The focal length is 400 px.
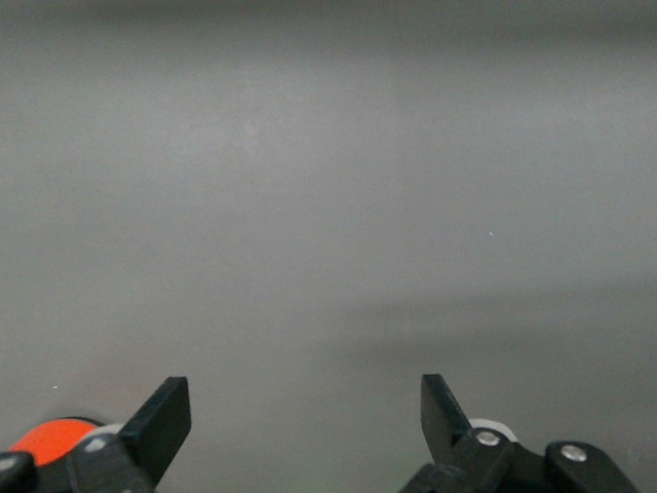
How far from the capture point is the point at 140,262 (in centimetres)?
60.4

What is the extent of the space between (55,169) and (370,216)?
47.3 cm

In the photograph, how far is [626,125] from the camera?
584mm

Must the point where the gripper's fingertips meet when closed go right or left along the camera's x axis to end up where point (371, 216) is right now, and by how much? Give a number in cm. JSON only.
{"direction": "right", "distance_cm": 6.9}

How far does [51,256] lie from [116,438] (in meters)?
0.608

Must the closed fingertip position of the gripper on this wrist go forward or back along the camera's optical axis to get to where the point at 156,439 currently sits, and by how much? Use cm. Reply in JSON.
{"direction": "back", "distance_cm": 3.9}

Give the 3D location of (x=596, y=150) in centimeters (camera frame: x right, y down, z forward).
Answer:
(39.6, -15.0, 58.8)

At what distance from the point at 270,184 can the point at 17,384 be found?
0.513 m

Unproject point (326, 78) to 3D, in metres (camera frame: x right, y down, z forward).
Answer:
(-0.007, -0.249, 0.574)

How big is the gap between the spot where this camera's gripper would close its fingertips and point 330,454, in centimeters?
54.9

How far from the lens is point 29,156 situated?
58.4 centimetres

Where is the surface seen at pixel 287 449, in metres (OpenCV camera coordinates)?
(-0.071, 0.322, 0.642)

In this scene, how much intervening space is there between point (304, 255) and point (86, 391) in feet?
1.353

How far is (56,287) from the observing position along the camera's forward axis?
1.995ft

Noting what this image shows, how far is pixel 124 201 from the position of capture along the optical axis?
23.36 inches

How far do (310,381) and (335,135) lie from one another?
1.249 feet

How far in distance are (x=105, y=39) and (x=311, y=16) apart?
0.977ft

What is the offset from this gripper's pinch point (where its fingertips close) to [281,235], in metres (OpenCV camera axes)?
(-0.065, -0.085, 0.436)

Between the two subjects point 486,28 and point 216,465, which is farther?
point 216,465

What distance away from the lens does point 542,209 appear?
59.8 cm

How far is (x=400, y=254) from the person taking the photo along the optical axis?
60.5cm

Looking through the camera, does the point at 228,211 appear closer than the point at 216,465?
Yes

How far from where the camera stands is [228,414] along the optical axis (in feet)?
2.080

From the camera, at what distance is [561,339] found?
2.040 ft
